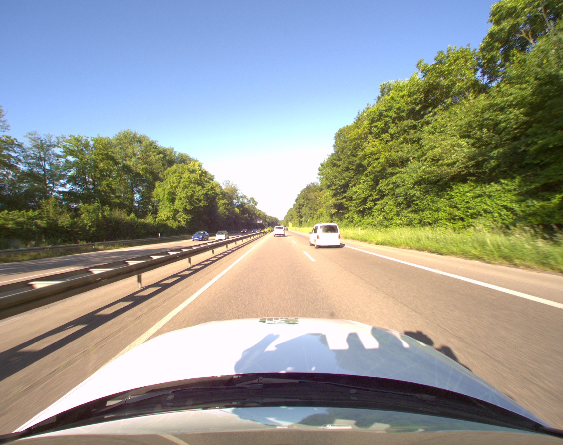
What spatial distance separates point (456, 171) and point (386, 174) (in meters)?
11.1

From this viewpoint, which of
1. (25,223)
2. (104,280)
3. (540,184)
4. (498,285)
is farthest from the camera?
(25,223)

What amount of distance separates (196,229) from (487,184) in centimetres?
5147

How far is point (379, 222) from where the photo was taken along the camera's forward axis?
27.8 m

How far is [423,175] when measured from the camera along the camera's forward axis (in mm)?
17879

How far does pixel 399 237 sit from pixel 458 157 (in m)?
6.27

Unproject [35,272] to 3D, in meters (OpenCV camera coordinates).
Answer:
(-11.53, 2.29, 10.92)

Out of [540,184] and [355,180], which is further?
[355,180]

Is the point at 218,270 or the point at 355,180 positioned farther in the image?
the point at 355,180

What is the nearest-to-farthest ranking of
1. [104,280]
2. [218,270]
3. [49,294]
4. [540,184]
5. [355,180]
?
[49,294] < [104,280] < [218,270] < [540,184] < [355,180]

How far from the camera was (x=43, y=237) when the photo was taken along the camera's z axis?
1877 cm

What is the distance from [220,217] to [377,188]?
51957 millimetres

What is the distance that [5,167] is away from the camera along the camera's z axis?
119 ft

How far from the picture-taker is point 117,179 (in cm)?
5634

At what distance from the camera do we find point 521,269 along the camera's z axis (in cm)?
809

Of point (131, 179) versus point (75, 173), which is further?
point (131, 179)

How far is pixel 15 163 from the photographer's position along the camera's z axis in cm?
3937

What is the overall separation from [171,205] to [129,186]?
22434 mm

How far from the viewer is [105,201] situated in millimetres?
47901

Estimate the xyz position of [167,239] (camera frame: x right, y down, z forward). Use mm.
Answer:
(-17638, 2585, 36523)

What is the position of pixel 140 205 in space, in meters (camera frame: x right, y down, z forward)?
(-37.48, -4.41, 63.04)

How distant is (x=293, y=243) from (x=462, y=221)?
12.9 meters

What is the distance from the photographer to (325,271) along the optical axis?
8230 millimetres
